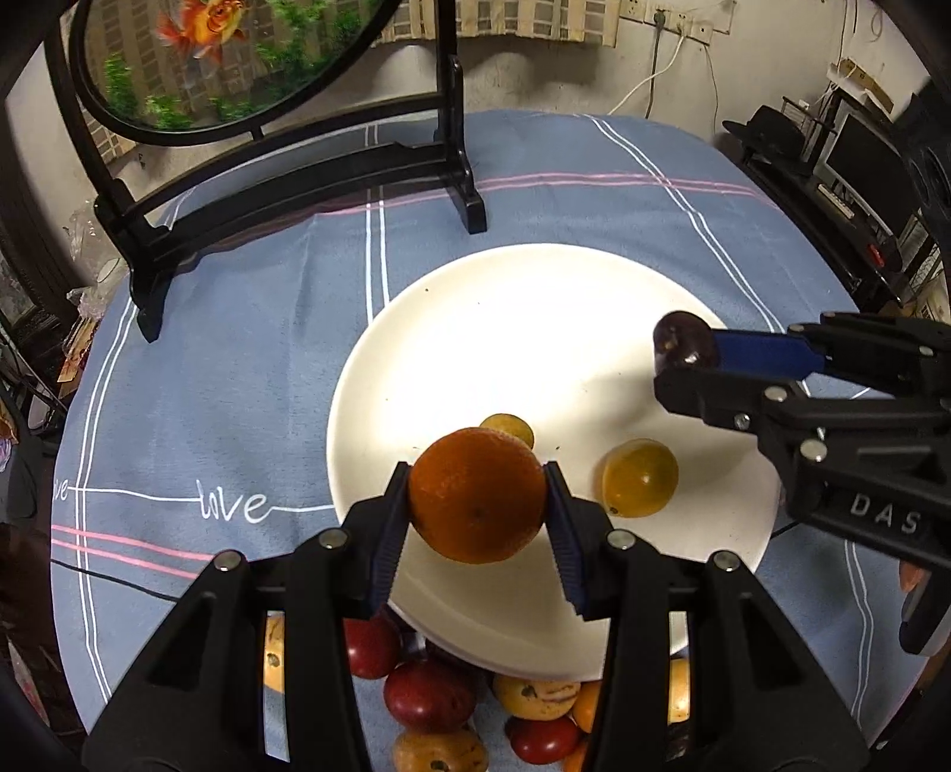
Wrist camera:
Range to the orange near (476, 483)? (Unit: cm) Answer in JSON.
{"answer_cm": 9.7}

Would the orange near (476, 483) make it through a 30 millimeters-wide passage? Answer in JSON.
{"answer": false}

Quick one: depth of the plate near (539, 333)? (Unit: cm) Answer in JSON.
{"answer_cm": 22.9}

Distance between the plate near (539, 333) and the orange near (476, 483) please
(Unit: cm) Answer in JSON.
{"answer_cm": 15.0}

